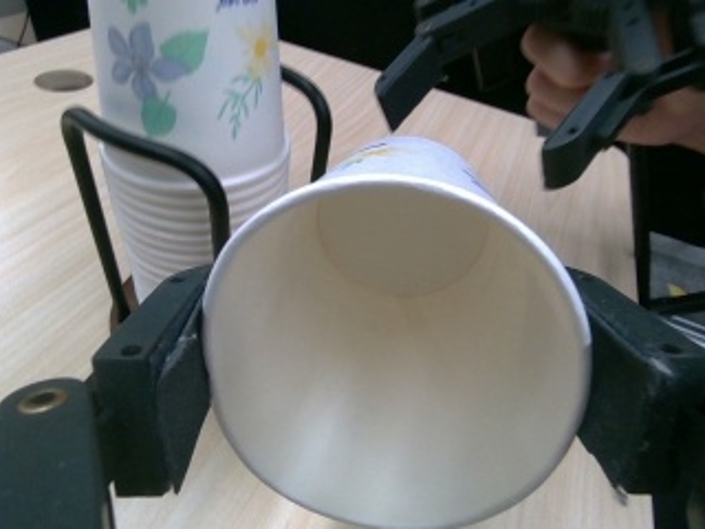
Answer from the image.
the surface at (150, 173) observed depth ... 6.3 in
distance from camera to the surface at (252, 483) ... 7.9 in
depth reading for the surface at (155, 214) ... 6.7 in
